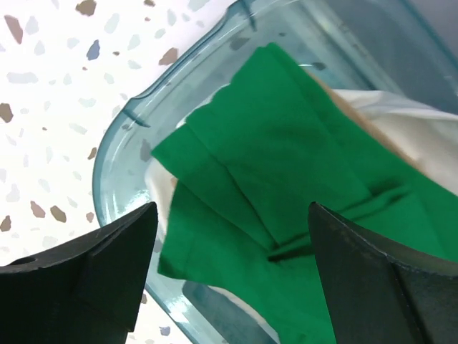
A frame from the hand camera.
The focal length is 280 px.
left or right from the fingertips to the green cloth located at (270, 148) - right
remaining end effector advance to the green cloth - 0.051 metres
